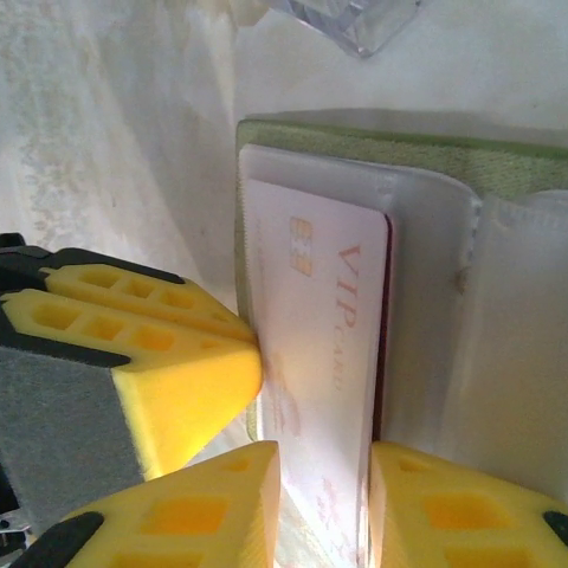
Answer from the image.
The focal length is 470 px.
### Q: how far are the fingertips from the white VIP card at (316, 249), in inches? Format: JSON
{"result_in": 1.7}

